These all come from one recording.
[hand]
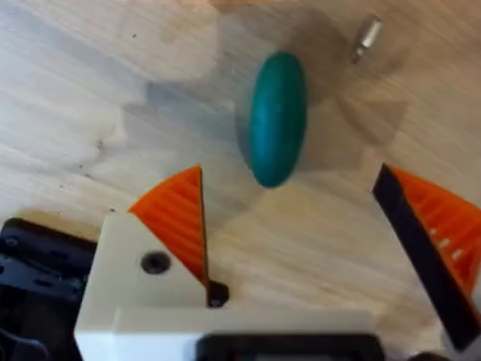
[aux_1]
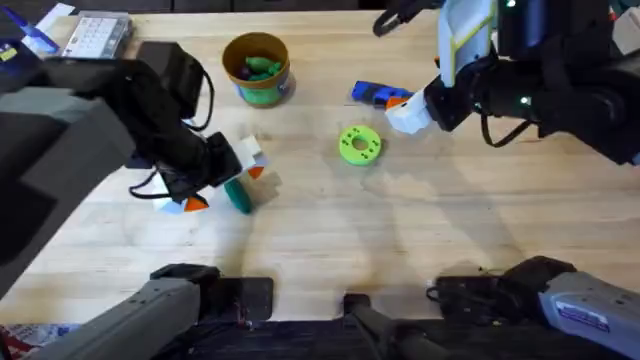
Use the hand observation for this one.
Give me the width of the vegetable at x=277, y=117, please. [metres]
0.032 metres.
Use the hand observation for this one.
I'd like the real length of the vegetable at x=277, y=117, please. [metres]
0.085 metres.
